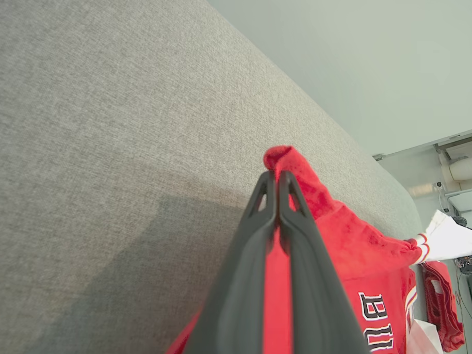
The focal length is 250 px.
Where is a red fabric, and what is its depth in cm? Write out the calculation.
Location: (441, 301)
Endpoints: (427, 309), (455, 302)
Span in pixels = sqrt((455 - 427)^2 + (309 - 302)^2) = 29 px
Actual span ≈ 4.6 cm
Distance from the camera = focal length * actual span / span in pixels = 250 * 4.6 / 29 = 39.7 cm
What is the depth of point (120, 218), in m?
0.128
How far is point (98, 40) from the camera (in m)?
0.148
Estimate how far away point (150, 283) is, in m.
0.130
